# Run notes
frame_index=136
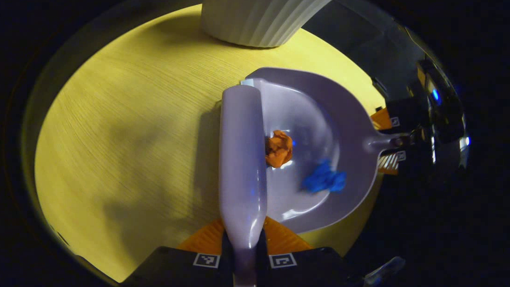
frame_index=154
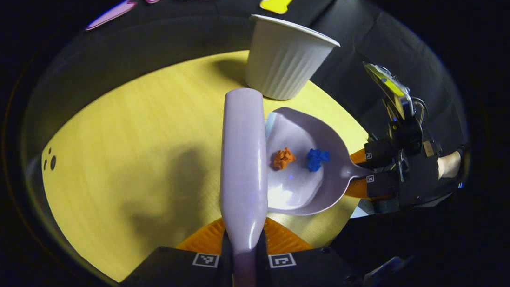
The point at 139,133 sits 21.2 cm from the camera.
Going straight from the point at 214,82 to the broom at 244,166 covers 29.5 cm.
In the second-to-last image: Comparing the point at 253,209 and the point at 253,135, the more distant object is the point at 253,135.
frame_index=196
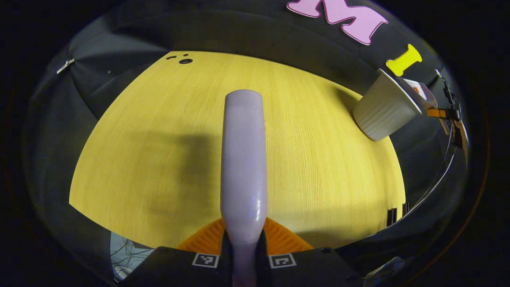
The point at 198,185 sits 24.0 cm from the camera.
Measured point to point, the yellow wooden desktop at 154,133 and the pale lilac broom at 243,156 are 26.8 cm apart.
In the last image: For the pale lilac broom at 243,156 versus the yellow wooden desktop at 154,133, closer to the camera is the pale lilac broom.
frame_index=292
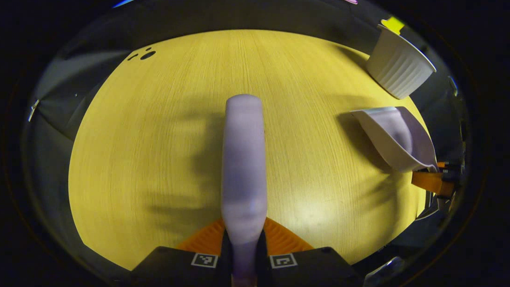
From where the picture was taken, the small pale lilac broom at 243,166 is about 10.8 cm away.
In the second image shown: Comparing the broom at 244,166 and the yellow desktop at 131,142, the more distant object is the yellow desktop.
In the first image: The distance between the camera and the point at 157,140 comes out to 13.8 cm.
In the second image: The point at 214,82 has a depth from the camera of 32.1 cm.
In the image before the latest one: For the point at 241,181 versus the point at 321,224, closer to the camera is the point at 241,181.
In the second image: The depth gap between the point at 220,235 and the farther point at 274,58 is 13.7 cm.
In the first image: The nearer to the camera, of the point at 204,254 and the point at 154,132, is the point at 204,254.
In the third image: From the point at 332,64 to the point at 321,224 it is 71.4 cm.
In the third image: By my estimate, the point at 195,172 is 25.3 cm from the camera.
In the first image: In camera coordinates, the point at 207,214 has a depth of 14.5 cm.
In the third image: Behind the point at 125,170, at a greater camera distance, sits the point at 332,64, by 33.3 cm.
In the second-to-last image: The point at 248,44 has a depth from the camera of 50.9 cm.
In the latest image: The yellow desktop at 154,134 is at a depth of 19.8 cm.
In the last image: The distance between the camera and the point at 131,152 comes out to 18.0 cm.
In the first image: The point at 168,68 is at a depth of 14.9 cm.
